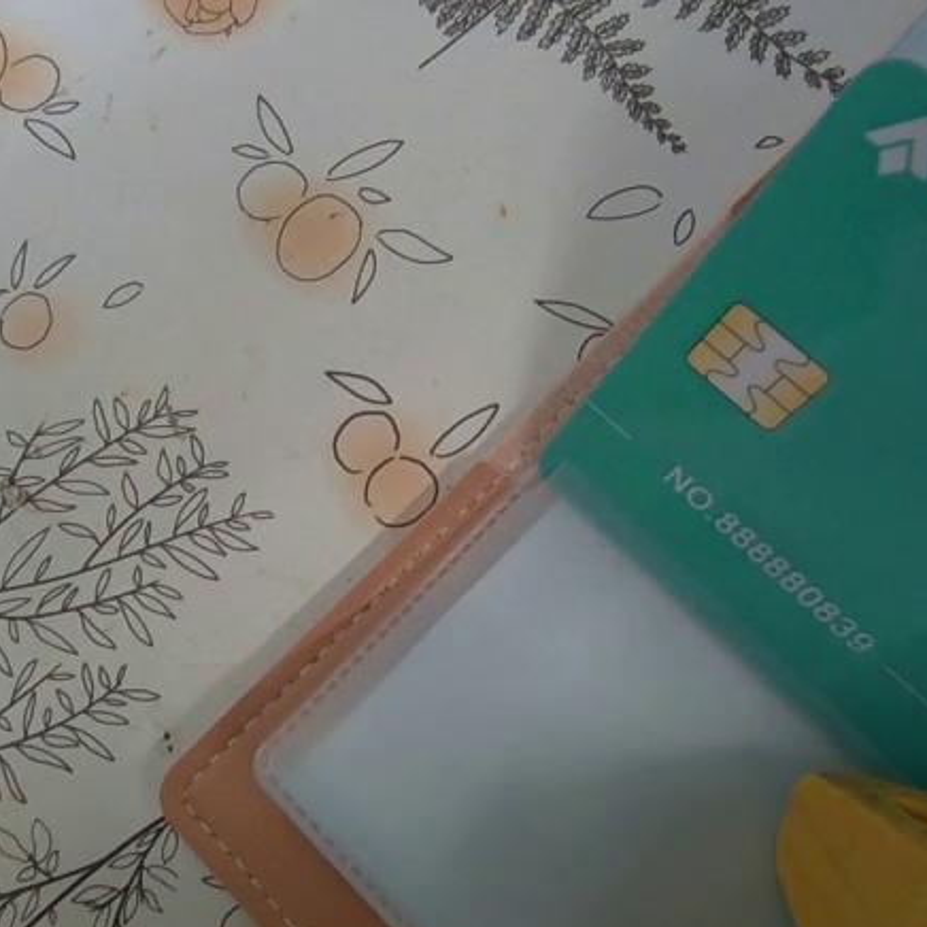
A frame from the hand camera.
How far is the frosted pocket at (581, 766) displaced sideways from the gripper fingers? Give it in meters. 0.023 m right.
